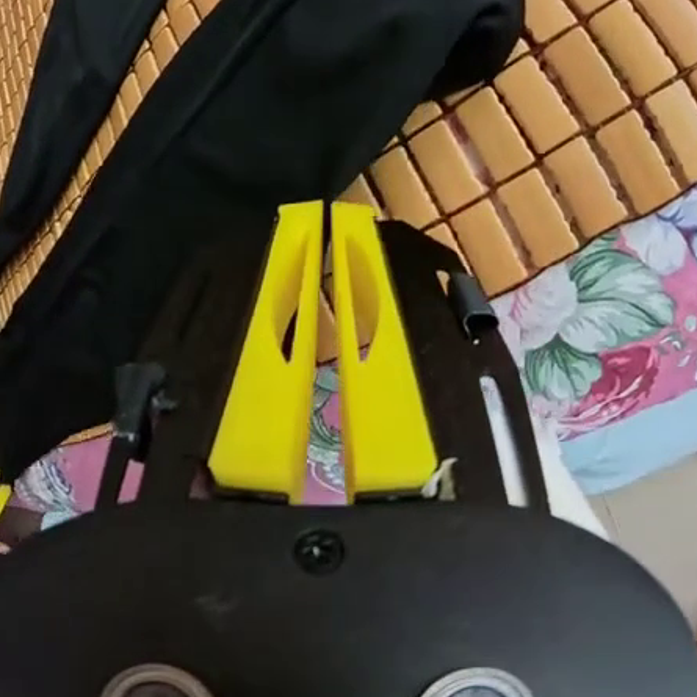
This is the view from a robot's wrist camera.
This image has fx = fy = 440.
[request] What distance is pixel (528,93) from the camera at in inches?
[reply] 5.3 in
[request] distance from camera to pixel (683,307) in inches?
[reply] 5.5 in
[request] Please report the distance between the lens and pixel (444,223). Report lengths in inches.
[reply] 6.6 in
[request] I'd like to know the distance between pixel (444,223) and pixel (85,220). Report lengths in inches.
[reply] 9.3 in
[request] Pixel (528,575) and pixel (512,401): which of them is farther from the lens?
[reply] pixel (512,401)
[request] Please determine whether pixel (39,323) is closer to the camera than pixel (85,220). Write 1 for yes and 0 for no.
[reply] 0
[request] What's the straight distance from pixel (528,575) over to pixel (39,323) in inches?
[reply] 15.7 in
